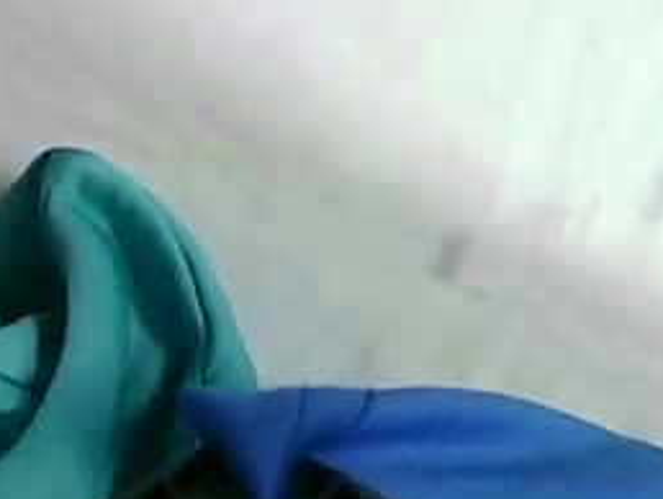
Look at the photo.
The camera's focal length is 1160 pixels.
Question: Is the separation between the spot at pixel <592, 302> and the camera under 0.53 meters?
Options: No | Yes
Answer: Yes

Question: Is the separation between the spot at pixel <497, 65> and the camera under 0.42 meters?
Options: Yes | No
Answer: Yes

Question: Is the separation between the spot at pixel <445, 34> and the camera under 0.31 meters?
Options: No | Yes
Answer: Yes

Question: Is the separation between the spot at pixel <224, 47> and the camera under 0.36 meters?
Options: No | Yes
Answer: Yes

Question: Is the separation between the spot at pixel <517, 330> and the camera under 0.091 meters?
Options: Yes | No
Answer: No

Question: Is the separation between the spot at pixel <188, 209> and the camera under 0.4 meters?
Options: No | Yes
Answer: Yes

